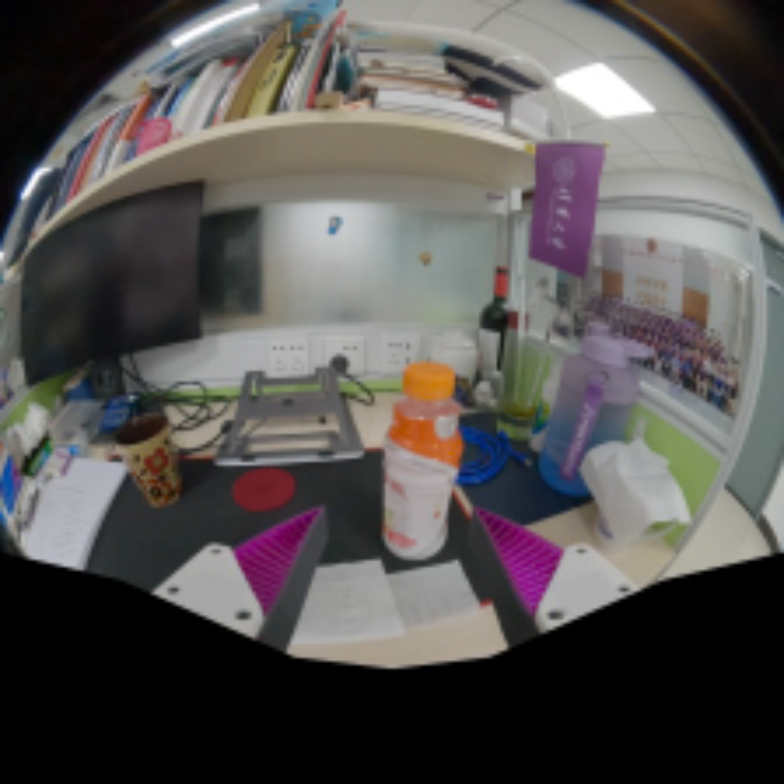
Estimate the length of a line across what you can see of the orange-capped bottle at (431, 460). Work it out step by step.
Physical span ≈ 5.9 cm
Endpoints: (383, 460), (460, 460)
Span in the image = 460 - 383 = 77 px
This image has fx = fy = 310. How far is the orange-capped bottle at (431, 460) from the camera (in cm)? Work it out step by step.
Distance from the camera = focal length * physical span / span in the image = 310 * 5.9 / 77 = 23.8 cm
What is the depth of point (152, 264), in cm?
38.6
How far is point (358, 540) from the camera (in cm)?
30.0
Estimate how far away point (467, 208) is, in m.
0.555
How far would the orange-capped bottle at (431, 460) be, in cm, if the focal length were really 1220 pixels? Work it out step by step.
Distance from the camera = focal length * physical span / span in the image = 1220 * 5.9 / 77 = 93.5 cm
